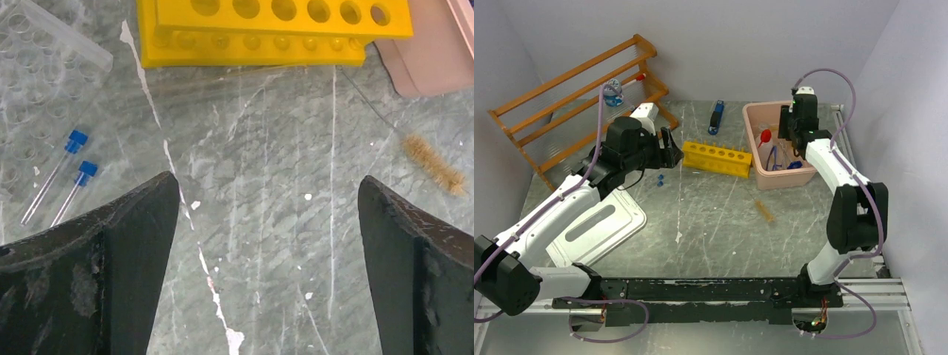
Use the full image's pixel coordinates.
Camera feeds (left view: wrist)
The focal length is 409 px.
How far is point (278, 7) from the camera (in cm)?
33.4
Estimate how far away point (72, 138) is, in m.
0.32
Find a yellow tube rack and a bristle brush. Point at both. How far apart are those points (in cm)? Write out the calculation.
Yellow tube rack: at (272, 16), depth ≈ 31.9 cm
Bristle brush: at (433, 164), depth ≈ 48.0 cm
Difference across the image ≈ 22.5 cm
Depth difference = 48.0 − 31.9 = 16.1 cm
Straight-line distance = √(difference across the image² + depth difference²) = √(22.5² + 16.1²) = 27.7 cm
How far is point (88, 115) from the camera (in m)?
0.34
